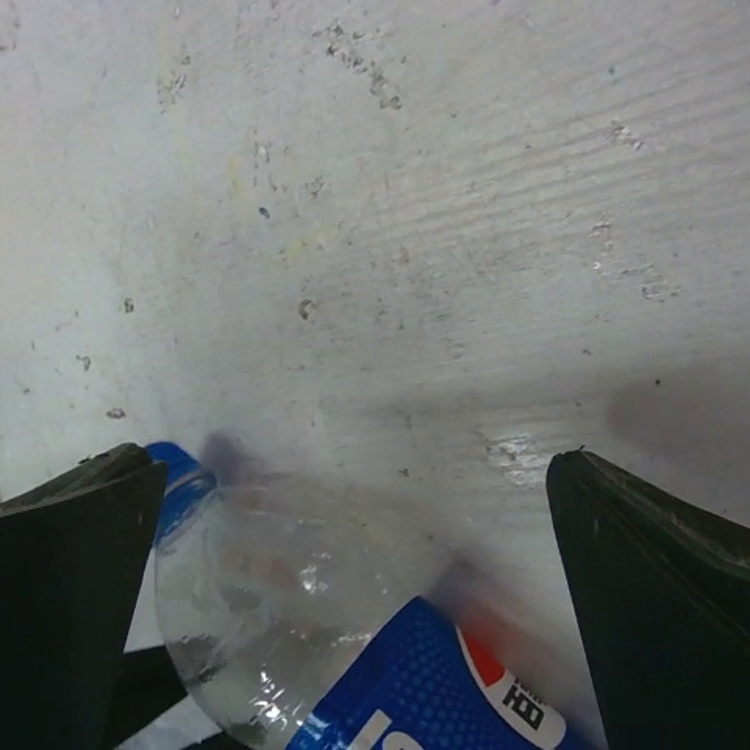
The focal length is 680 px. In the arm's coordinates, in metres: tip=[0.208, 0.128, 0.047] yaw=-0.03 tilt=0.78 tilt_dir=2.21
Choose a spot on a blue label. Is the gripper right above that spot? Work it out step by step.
Blue label: pixel (424, 696)
Spot straight below the gripper: (438, 402)
Offset right in the image ~ 0.015 m, after correcting for the viewing angle (in raw pixels, the point is left of the landing spot)
Offset up in the image ~ -0.065 m
Image right, in the arm's axes = (cos(yaw), sin(yaw)) = (cos(-0.03), sin(-0.03)) = (1.000, -0.030)
Image up, in the arm's axes = (-sin(yaw), cos(yaw)) = (0.030, 1.000)
Move = offset right * image right + offset up * image up = 0.015 * (1.000, -0.030) + (-0.065) * (0.030, 1.000) = (0.013, -0.065) m
New position = tip + move = (0.208, 0.128) + (0.013, -0.065) = (0.221, 0.063) m
Length of the move = sqrt(0.013**2 + (-0.065)**2) = 0.066 m
Lined up (within 0.02 m)? 0.066 >= 0.02, so no
